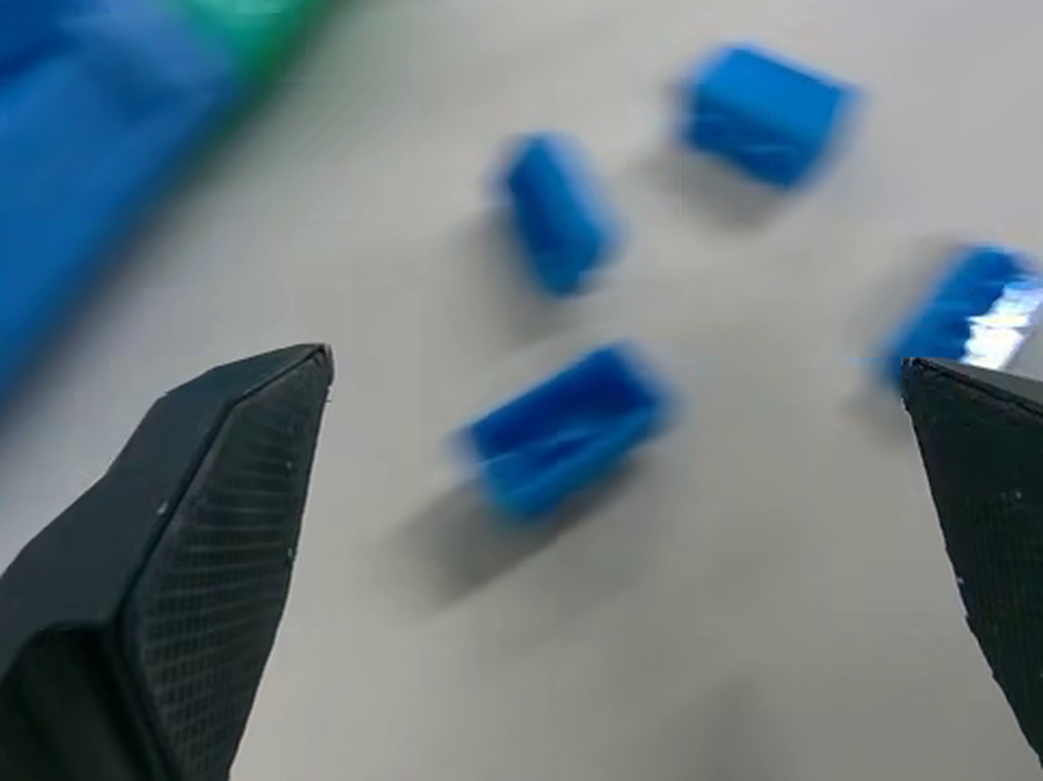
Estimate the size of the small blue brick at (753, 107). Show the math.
True size ≈ 3.4 cm
Edge pixels: (692, 77), (829, 145)
Size in the image = √((829 − 692)² + (145 − 77)²) = 153 px
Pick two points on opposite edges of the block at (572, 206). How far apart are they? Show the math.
True size ≈ 2.0 cm
Edge pixels: (515, 228), (604, 195)
Size in the image = √((604 − 515)² + (228 − 195)²) = 95 px
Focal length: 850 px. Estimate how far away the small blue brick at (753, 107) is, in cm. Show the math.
Distance = focal length × true size ÷ size in the image = 850 × 3.4 ÷ 153 = 18.9 cm
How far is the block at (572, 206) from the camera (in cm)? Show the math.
Distance = focal length × true size ÷ size in the image = 850 × 2.0 ÷ 95 = 17.9 cm
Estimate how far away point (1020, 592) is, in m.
0.077
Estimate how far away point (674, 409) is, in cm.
15.0
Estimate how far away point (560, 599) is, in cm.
13.0
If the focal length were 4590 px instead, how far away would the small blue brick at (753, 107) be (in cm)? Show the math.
Distance = focal length × true size ÷ size in the image = 4590 × 3.4 ÷ 153 = 102.0 cm
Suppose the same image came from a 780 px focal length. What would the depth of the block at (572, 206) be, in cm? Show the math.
Distance = focal length × true size ÷ size in the image = 780 × 2.0 ÷ 95 = 16.4 cm
